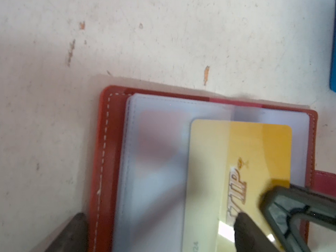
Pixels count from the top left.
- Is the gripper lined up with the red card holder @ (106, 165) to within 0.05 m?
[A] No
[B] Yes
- [B] Yes
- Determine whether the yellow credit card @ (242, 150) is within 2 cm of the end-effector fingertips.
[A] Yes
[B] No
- [B] No
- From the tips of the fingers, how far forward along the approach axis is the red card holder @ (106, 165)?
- 1.3 cm.
